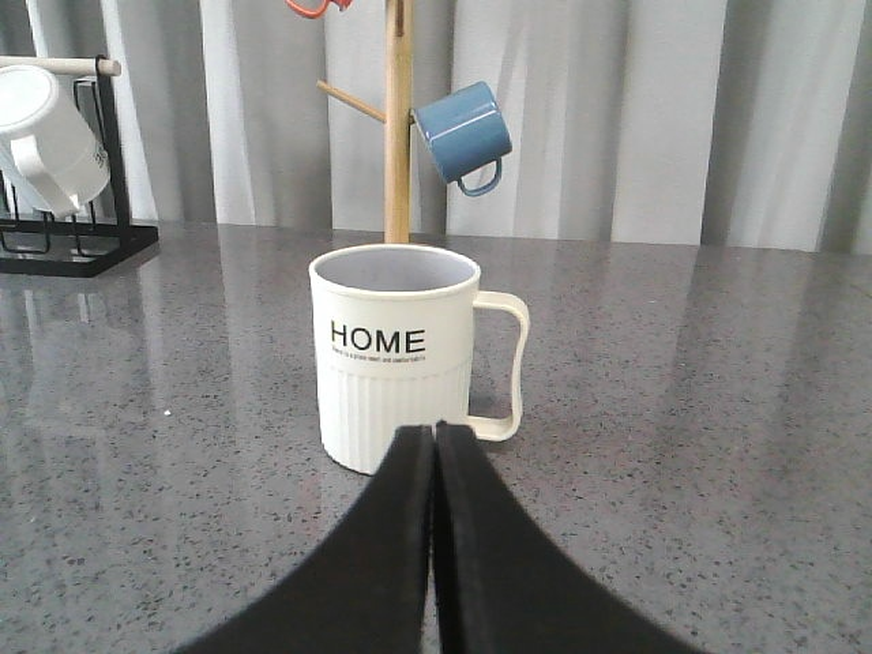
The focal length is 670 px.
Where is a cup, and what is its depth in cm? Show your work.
Location: (465, 132)
Endpoints: (432, 158), (506, 127)
Apparent size = √((506 - 432)² + (158 - 127)²) = 80 px
Actual size ≈ 7.0 cm
Depth = focal length × actual size / apparent size = 670 × 7.0 / 80 = 58.6 cm
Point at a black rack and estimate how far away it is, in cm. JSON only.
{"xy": [37, 245], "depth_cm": 64.2}
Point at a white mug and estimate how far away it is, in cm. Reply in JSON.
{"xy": [391, 305], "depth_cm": 29.1}
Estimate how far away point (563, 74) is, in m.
0.69
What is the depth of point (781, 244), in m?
0.73
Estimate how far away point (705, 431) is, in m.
0.38
